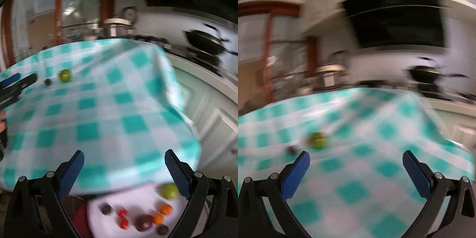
camera to the green fruit @ x=169, y=190 distance pls
Give it in centimetres.
29.4 centimetres.
Could you estimate how far the dark pan @ x=204, y=43 is from the camera in centimetres?
38.3 centimetres.
What is the depth value of the tablecloth @ x=106, y=110 in centimetres?
30.2 centimetres.
